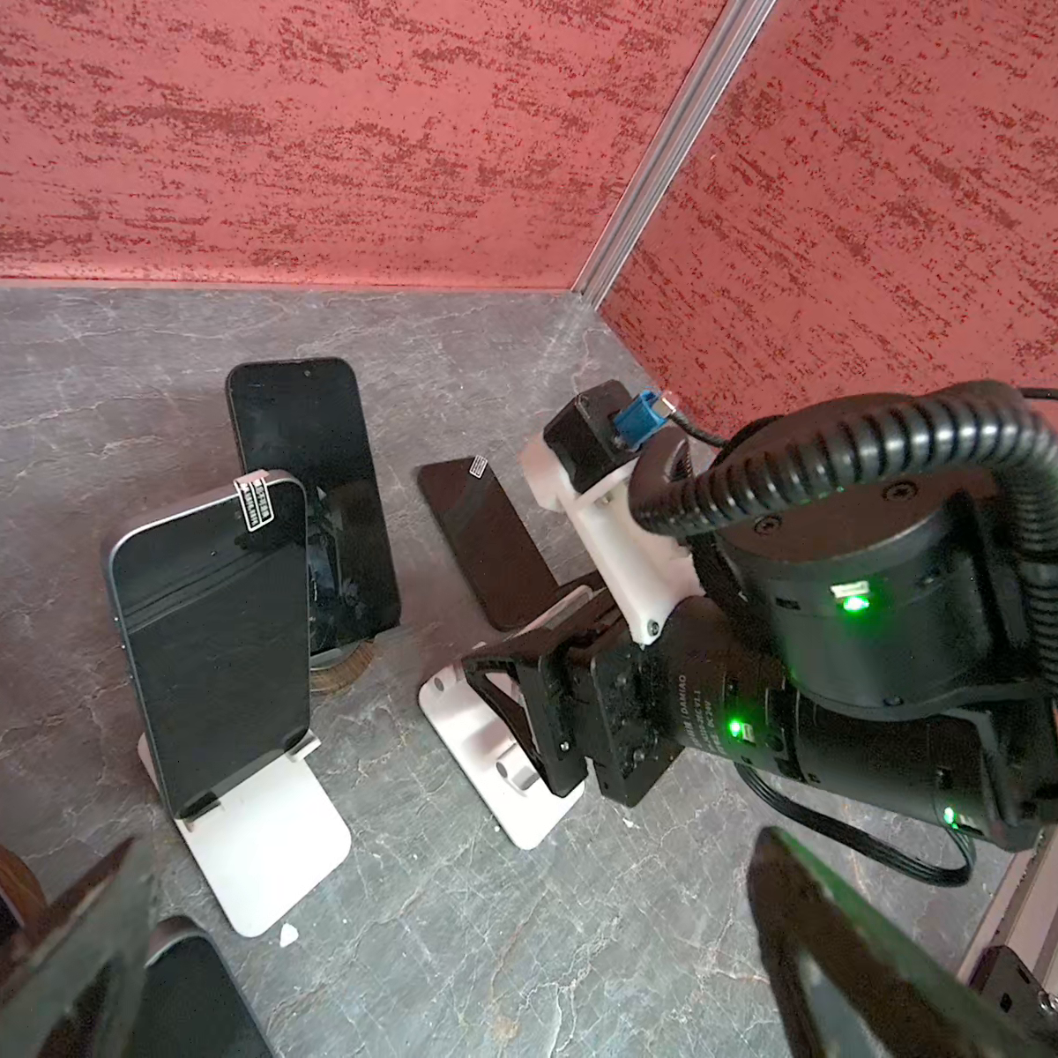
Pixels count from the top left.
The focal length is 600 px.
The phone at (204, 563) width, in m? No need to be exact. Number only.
0.07
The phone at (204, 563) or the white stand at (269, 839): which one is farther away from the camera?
white stand
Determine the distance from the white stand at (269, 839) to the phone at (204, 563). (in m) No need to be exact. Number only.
0.17
